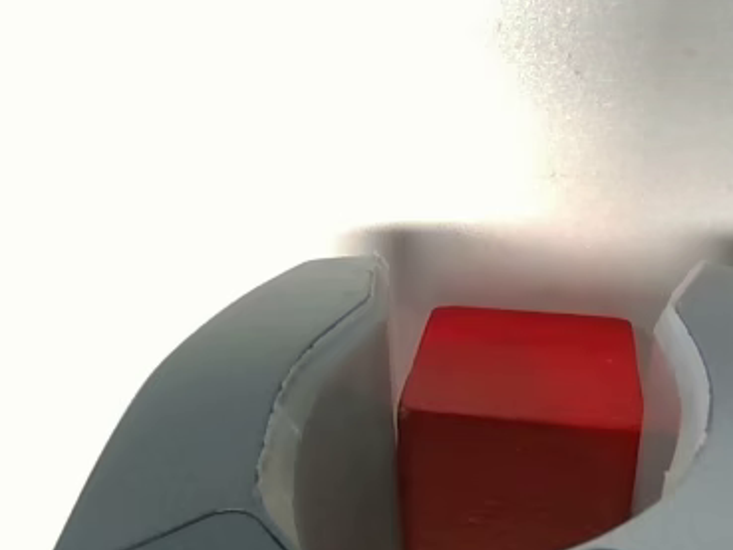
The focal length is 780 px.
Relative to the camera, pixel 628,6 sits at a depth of 13.1 cm.
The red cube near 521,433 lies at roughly 12.2 cm from the camera.
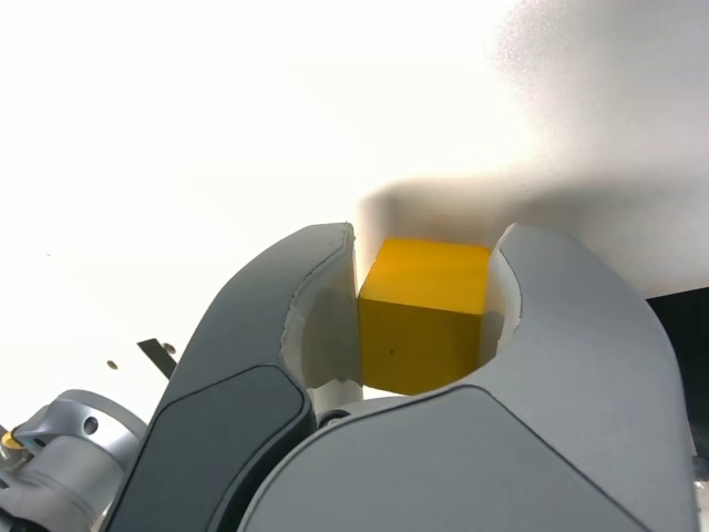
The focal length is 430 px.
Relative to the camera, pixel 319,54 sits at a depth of 14.4 cm.
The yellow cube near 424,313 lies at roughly 12.3 cm from the camera.
